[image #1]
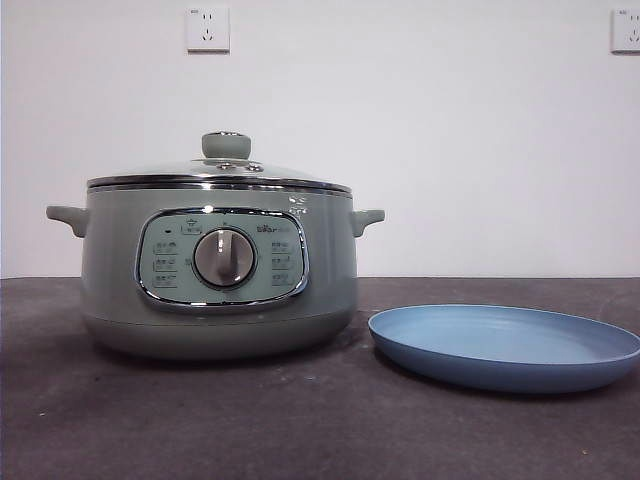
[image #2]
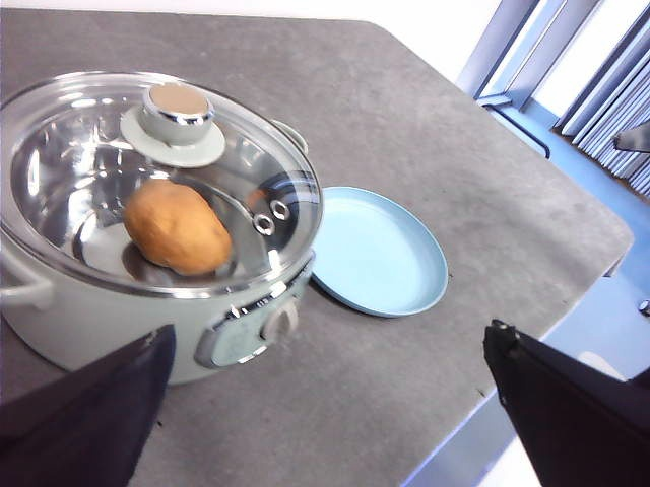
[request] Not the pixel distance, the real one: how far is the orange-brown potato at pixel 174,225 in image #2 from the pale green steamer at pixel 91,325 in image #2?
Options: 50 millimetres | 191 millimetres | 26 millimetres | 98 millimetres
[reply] 98 millimetres
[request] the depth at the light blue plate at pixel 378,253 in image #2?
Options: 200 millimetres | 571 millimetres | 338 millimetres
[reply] 571 millimetres
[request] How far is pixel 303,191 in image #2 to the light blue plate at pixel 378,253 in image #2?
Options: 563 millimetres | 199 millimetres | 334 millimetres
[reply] 199 millimetres
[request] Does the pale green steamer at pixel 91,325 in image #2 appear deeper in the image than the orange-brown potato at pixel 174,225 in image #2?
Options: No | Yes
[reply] No
